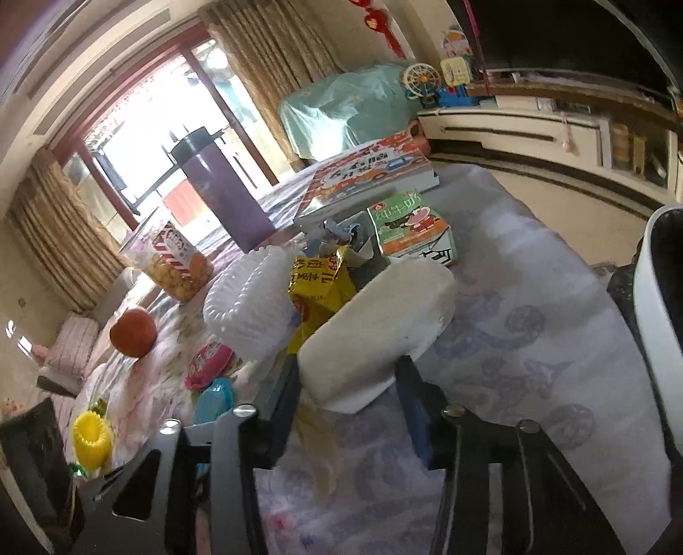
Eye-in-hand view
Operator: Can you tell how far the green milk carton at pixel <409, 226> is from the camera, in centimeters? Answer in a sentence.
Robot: The camera sees the green milk carton at pixel <409, 226> at a depth of 17.4 cm.
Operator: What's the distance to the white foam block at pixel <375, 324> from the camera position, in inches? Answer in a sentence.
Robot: From where the picture was taken, the white foam block at pixel <375, 324> is about 4.1 in away.
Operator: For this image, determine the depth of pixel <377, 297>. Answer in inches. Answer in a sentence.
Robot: In this image, the depth of pixel <377, 297> is roughly 4.3 in.
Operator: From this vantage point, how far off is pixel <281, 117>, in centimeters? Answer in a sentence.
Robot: The distance between the lens and pixel <281, 117> is 172.1 cm.
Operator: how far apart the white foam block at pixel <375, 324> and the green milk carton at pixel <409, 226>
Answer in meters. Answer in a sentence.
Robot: The 3D distance between the white foam block at pixel <375, 324> and the green milk carton at pixel <409, 226> comes to 0.096 m.
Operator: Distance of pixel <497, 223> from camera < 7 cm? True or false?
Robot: false
